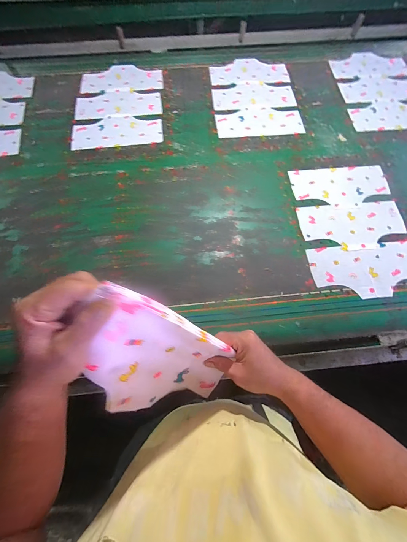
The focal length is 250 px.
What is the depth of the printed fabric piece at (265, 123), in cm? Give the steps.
Edges: (215, 124), (302, 120)
Actual span ≈ 31.2 cm
Span in pixels = √((302 − 215)² + (124 − 120)²) = 87 px
Distance from the camera = focal length × actual span / span in pixels = 250 × 31.2 / 87 = 89.7 cm
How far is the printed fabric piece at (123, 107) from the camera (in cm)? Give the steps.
Edges: (74, 108), (161, 101)
Actual span ≈ 32.9 cm
Span in pixels = √((161 − 74)² + (108 − 101)²) = 87 px
Distance from the camera = focal length × actual span / span in pixels = 250 × 32.9 / 87 = 94.5 cm
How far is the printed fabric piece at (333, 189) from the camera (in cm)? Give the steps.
Edges: (292, 191), (388, 185)
Actual span ≈ 30.8 cm
Span in pixels = √((388 − 292)² + (191 − 185)²) = 96 px
Distance from the camera = focal length × actual span / span in pixels = 250 × 30.8 / 96 = 80.2 cm
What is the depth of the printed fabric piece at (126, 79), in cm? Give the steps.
Edges: (80, 80), (163, 76)
Actual span ≈ 32.9 cm
Span in pixels = √((163 − 80)² + (80 − 76)²) = 83 px
Distance from the camera = focal length × actual span / span in pixels = 250 × 32.9 / 83 = 99.1 cm
